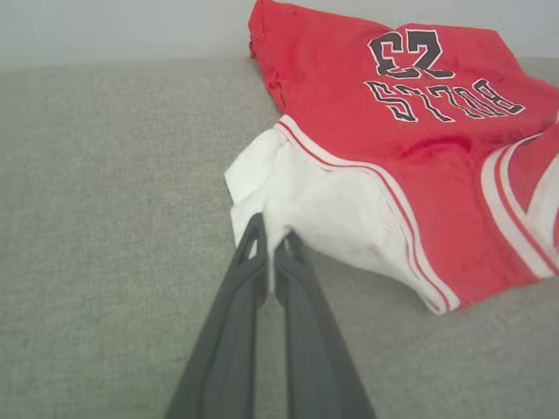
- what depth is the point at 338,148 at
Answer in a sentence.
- It's 20.9 centimetres away.
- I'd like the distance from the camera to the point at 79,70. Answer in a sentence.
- That's 26.8 centimetres.
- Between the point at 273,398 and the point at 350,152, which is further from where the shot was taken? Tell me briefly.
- The point at 350,152.
